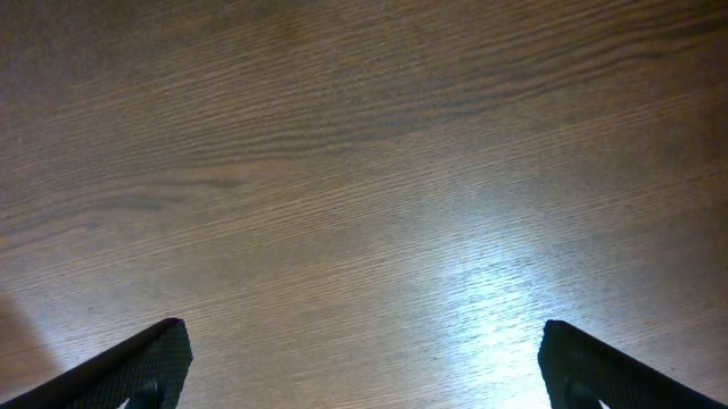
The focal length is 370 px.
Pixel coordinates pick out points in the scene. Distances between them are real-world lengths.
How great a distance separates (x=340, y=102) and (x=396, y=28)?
52 mm

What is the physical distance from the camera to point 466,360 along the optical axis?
27.2 centimetres

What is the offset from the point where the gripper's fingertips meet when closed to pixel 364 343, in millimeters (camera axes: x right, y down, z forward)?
(3, 67, 171)

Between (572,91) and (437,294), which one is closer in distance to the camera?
(572,91)

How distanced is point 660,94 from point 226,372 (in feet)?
1.121

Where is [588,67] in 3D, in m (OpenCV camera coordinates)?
(0.135, -0.080, 0.216)

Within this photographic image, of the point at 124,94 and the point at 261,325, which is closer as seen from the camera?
the point at 124,94

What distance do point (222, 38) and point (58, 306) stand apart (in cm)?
21.6

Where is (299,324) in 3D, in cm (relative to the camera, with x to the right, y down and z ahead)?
(-4.3, 8.6, 26.0)

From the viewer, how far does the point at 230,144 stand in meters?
0.226

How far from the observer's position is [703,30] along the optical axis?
212 millimetres

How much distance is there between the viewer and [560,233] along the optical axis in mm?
245

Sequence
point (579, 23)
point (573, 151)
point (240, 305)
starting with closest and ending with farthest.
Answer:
1. point (579, 23)
2. point (573, 151)
3. point (240, 305)

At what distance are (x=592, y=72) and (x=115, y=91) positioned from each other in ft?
0.927

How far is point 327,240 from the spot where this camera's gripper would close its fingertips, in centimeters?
15.1

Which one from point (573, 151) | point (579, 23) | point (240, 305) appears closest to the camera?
point (579, 23)

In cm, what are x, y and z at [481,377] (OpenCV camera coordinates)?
(9.1, 13.1, 27.6)

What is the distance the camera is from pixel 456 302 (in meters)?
0.258

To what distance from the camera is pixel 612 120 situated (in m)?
0.225

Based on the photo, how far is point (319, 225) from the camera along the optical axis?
0.789 ft

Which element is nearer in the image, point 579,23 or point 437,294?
point 579,23

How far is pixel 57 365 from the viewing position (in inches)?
10.49

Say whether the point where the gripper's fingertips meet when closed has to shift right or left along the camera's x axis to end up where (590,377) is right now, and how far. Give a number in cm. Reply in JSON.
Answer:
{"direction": "right", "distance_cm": 4.7}

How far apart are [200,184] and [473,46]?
7.29 inches

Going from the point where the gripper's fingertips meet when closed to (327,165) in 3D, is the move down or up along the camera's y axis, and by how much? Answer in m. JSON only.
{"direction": "up", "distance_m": 0.058}

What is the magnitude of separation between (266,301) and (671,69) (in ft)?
0.960

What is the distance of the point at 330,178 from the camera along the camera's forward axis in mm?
232
